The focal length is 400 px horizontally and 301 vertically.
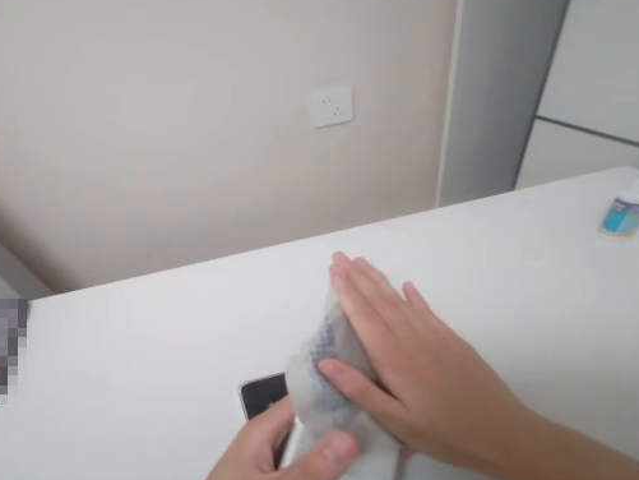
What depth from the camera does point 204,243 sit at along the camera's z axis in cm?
106.6

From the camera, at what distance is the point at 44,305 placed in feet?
1.525

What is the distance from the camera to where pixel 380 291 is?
302mm

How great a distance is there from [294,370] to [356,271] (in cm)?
9.9

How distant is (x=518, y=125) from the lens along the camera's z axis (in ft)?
2.645

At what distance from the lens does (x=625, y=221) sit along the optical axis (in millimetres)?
463

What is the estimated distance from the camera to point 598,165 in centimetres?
78.5

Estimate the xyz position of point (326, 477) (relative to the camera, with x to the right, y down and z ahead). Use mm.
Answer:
(1, 145, 200)

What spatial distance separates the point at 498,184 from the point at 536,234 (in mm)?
465

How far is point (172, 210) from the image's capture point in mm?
988

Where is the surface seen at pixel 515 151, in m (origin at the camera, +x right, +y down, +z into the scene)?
(0.365, -0.229, 0.850)

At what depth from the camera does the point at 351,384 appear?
25.2 cm

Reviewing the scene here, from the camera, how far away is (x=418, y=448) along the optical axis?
0.827 ft

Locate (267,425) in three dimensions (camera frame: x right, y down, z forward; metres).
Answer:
(-0.032, 0.142, 0.241)
